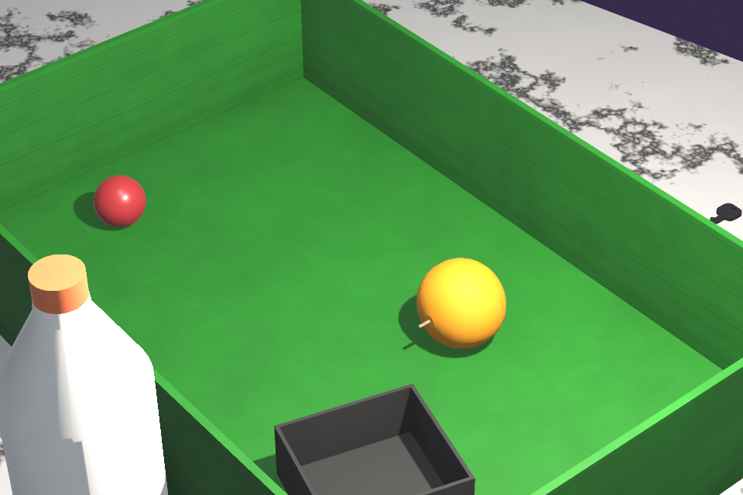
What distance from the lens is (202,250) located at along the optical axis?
141.6cm

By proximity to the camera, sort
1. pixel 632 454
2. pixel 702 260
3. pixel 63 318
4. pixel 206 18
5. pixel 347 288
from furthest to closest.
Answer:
pixel 206 18 → pixel 347 288 → pixel 702 260 → pixel 632 454 → pixel 63 318

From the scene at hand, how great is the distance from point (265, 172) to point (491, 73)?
0.256 m

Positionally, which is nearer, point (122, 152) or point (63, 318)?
point (63, 318)

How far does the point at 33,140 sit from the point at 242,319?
0.247 metres

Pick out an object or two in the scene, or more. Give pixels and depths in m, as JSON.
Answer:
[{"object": "key", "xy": [727, 213], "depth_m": 1.448}]

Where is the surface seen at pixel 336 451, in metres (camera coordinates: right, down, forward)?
(-0.025, 0.143, 1.229)

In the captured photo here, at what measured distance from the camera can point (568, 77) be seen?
161.4 cm

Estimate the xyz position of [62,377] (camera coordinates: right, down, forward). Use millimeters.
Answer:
(-163, 68, 922)

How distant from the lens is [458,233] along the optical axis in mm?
1431

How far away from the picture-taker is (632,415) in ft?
4.149

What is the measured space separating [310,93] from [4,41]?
0.311 m

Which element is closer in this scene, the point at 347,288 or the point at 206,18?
the point at 347,288

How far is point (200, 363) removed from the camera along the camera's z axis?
4.299ft

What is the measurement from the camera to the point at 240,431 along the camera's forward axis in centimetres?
125.4

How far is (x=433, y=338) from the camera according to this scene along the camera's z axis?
4.366ft

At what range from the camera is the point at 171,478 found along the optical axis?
1176 mm

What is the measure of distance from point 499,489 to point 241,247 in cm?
33.0
